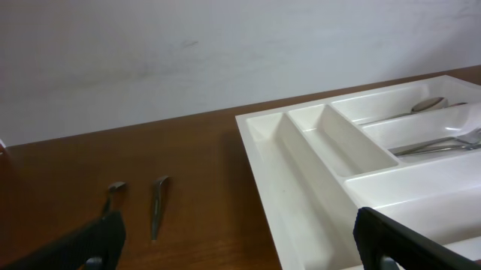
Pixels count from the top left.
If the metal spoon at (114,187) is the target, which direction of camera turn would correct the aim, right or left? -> Left
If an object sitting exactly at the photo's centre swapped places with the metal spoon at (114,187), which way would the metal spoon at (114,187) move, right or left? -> Right
